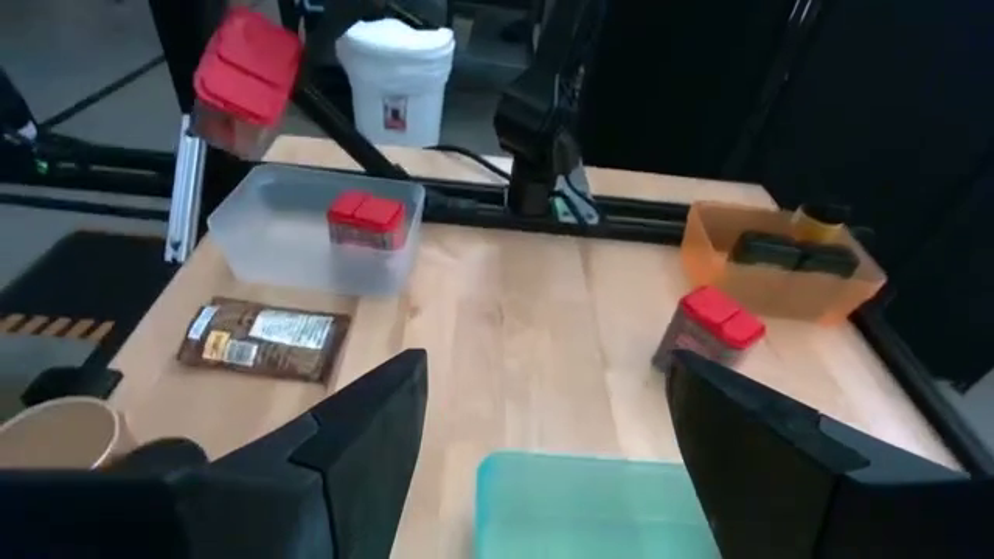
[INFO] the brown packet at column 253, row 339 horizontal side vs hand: left
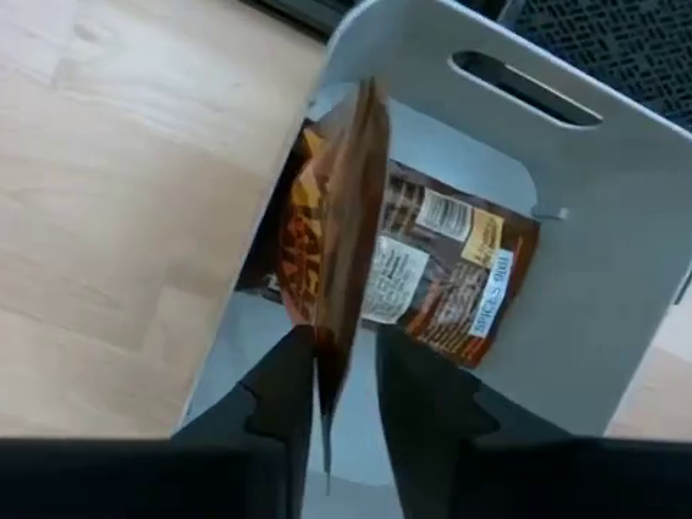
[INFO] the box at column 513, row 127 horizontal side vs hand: right
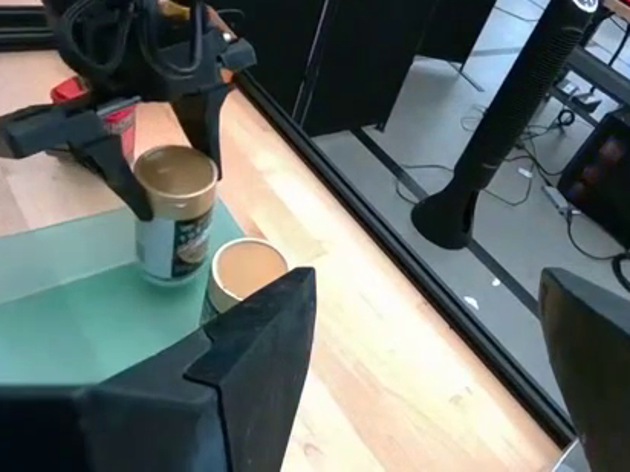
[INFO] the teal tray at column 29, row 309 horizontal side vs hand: left
